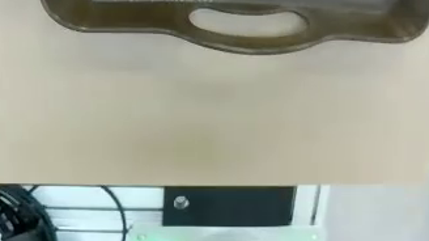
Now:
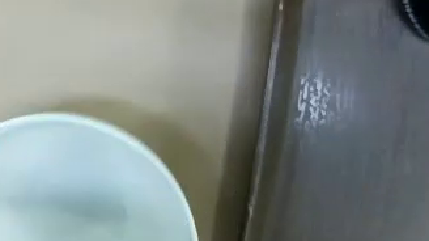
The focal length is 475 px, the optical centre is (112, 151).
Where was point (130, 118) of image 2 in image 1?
out of view
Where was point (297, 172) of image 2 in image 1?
out of view
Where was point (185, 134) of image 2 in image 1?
out of view
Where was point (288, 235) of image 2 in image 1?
out of view
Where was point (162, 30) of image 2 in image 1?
out of view
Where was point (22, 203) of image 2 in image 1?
out of view
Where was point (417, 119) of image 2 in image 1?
out of view
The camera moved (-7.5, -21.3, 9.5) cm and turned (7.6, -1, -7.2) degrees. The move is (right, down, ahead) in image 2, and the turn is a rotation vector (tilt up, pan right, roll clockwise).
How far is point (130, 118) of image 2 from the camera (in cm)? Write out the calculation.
Same point in image 1: out of view, so can't triangulate
Depth by eye ≈ 21.7 cm
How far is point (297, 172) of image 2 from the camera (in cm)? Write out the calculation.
Same point in image 1: out of view, so can't triangulate
Depth by eye ≈ 20.9 cm
